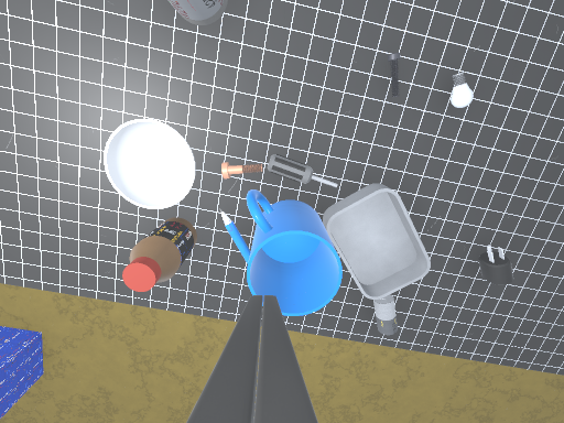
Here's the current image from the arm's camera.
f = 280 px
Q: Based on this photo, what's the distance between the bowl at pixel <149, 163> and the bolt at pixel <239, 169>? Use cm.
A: 10.7 cm
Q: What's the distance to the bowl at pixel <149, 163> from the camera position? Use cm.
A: 32.8 cm
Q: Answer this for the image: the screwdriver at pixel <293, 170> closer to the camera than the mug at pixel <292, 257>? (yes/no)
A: Yes
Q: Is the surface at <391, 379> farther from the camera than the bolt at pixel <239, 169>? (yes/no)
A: Yes
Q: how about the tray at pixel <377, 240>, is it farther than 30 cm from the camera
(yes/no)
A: Yes
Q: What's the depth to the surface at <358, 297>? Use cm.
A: 38.9 cm
